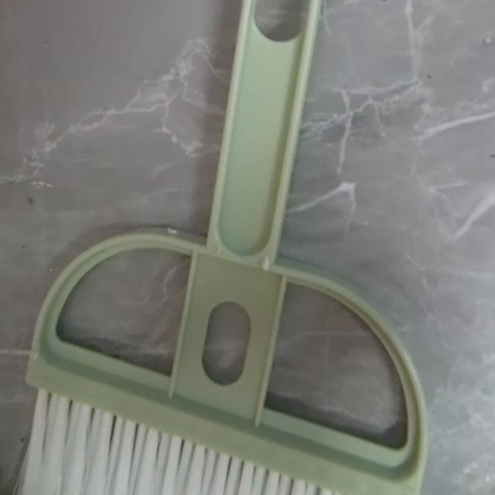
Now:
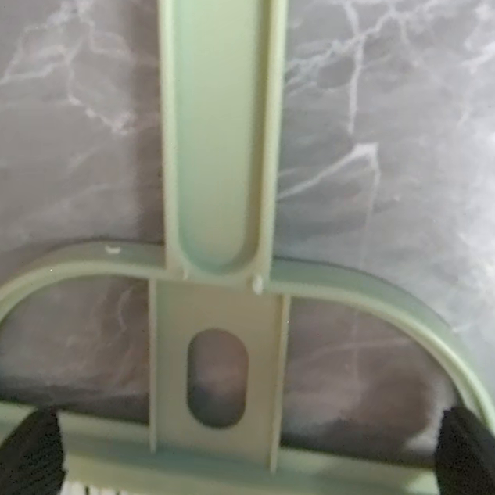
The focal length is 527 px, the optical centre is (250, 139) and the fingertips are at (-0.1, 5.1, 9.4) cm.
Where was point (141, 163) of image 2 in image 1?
[200, 177]
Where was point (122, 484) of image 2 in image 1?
[142, 418]
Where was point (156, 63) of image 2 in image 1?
[222, 112]
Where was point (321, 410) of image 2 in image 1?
[297, 383]
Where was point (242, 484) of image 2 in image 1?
[233, 430]
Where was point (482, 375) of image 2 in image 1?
[419, 370]
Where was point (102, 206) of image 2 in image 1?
[169, 203]
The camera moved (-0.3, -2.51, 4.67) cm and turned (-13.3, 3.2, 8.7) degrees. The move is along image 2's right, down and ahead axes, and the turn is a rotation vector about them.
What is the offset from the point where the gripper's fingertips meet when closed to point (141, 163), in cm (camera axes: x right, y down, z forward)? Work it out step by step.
Same point in image 1: (200, 177)
Lens distortion: small
Corrected for the turn = (200, 177) rotated by (13.3, -3.2, -8.7) degrees = (167, 64)
Shift in y = 64 - 163 = -99 px
Pixels from centre = 64 - 139 = -75 px
Depth = (focal length × move down - pixels from centre × move ahead) / shift = (527 × (-2.51) - (-75) × 4.67) / (-99) = (-1322.77 - (-350.25)) / (-99) = -972.52 / (-99) = 9.8 cm
Right of the camera = (x - centre x) × depth / focal length = (141 - 250) × 9.8 / 527 = -2.0 cm
Down from the camera = (y - centre y) × depth / focal length = (163 - 139) × 9.8 / 527 = 0.4 cm
From the fingertips = (right, down, depth) - fingertips = (-2.0, 0.4, 9.8) - (-0.1, 5.1, 9.4) = (-1.9, -4.7, 0.4) cm
Between the fingers? no
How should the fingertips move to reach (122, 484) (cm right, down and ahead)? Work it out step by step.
Same point in image 1: (142, 418)
Lens distortion: small
Corrected for the turn = (142, 418) rotated by (13.3, -3.2, -8.7) degrees = (154, 292)
Shift in y = 292 - 484 = -192 px
Pixels from centre = 292 - 139 = 153 px
Depth = (focal length × move down - pixels from centre × move ahead) / shift = (527 × (-2.51) - 153 × 4.67) / (-192) = (-1322.77 - 714.51) / (-192) = -2037.28 / (-192) = 10.6 cm
Right of the camera ≈ -2.6 cm
Down from the camera ≈ 6.5 cm
From the fingertips = (right, down, depth) - fingertips = (-2.6, 6.5, 10.6) - (-0.1, 5.1, 9.4) = (-2.5, 1.4, 1.2) cm
Between the fingers? maybe
